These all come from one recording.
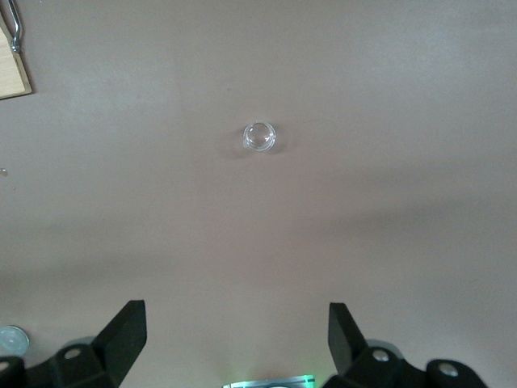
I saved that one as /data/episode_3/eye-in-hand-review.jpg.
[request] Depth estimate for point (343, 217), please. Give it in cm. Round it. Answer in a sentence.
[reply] The distance between the lens and point (343, 217) is 57 centimeters.
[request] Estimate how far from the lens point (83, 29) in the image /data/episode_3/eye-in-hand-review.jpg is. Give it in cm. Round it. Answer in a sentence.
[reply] Looking through the camera, point (83, 29) in the image /data/episode_3/eye-in-hand-review.jpg is about 49 centimeters away.
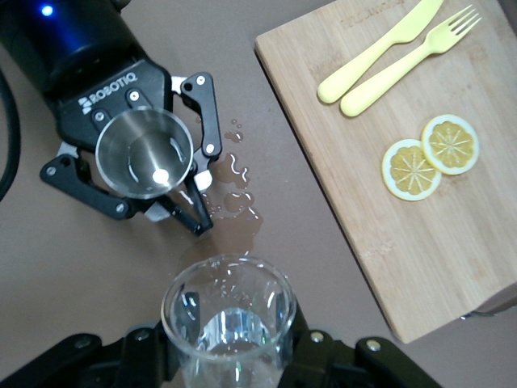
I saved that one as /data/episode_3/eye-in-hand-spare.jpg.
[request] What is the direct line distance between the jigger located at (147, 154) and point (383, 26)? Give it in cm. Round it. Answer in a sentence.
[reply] The jigger located at (147, 154) and point (383, 26) sit about 26 centimeters from each other.
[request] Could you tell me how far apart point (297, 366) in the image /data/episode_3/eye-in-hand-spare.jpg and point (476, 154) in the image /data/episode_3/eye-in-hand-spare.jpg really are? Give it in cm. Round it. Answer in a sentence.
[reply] The estimated distance from point (476, 154) in the image /data/episode_3/eye-in-hand-spare.jpg to point (297, 366) in the image /data/episode_3/eye-in-hand-spare.jpg is 30 centimeters.
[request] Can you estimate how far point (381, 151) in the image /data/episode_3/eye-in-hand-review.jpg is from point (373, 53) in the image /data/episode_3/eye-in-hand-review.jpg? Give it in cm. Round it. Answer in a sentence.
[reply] The distance separating point (373, 53) in the image /data/episode_3/eye-in-hand-review.jpg and point (381, 151) in the image /data/episode_3/eye-in-hand-review.jpg is roughly 16 centimeters.
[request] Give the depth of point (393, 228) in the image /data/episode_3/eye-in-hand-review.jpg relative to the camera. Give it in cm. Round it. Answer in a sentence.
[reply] The camera sees point (393, 228) in the image /data/episode_3/eye-in-hand-review.jpg at a depth of 58 centimeters.
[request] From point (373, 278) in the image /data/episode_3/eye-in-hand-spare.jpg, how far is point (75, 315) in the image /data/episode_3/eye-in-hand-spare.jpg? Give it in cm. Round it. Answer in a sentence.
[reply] As the crow flies, point (373, 278) in the image /data/episode_3/eye-in-hand-spare.jpg to point (75, 315) in the image /data/episode_3/eye-in-hand-spare.jpg is 29 centimeters.
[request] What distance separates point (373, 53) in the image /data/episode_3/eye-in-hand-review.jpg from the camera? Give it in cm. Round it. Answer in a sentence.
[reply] The camera depth at point (373, 53) in the image /data/episode_3/eye-in-hand-review.jpg is 50 centimeters.
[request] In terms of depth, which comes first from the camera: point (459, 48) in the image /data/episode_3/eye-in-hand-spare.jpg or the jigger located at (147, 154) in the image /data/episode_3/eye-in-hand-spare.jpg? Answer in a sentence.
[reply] For point (459, 48) in the image /data/episode_3/eye-in-hand-spare.jpg versus the jigger located at (147, 154) in the image /data/episode_3/eye-in-hand-spare.jpg, closer to the camera is the jigger located at (147, 154) in the image /data/episode_3/eye-in-hand-spare.jpg.
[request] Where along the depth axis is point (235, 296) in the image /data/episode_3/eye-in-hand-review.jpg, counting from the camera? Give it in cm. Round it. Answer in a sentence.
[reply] The range from the camera to point (235, 296) in the image /data/episode_3/eye-in-hand-review.jpg is 61 centimeters.
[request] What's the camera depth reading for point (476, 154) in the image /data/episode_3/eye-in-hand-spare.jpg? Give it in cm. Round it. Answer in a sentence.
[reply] From the lens, point (476, 154) in the image /data/episode_3/eye-in-hand-spare.jpg is about 30 centimeters away.
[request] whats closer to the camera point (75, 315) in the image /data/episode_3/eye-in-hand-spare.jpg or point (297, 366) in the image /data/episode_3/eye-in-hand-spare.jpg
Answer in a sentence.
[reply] When point (75, 315) in the image /data/episode_3/eye-in-hand-spare.jpg and point (297, 366) in the image /data/episode_3/eye-in-hand-spare.jpg are compared by distance to the camera, the closer is point (297, 366) in the image /data/episode_3/eye-in-hand-spare.jpg.
